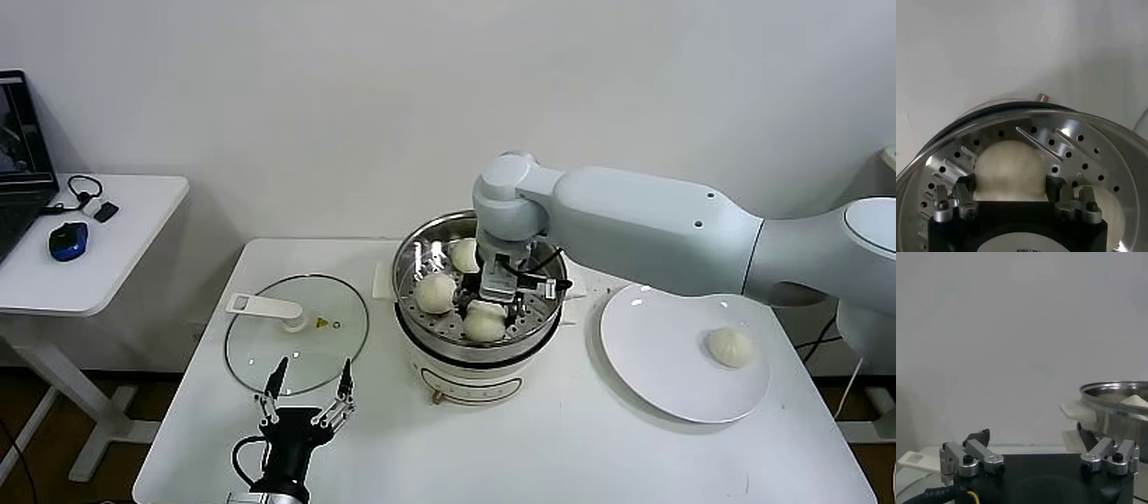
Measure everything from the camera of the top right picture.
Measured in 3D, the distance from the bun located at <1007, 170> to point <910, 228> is 132 millimetres.
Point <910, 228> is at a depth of 237 millimetres.
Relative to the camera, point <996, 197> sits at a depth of 223 millimetres.
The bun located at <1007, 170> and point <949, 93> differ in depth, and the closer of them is the bun located at <1007, 170>.
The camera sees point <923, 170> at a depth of 226 millimetres.
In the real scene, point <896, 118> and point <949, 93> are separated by 97 millimetres, point to point.
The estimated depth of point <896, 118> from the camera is 351 millimetres.
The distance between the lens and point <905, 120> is 354 millimetres.
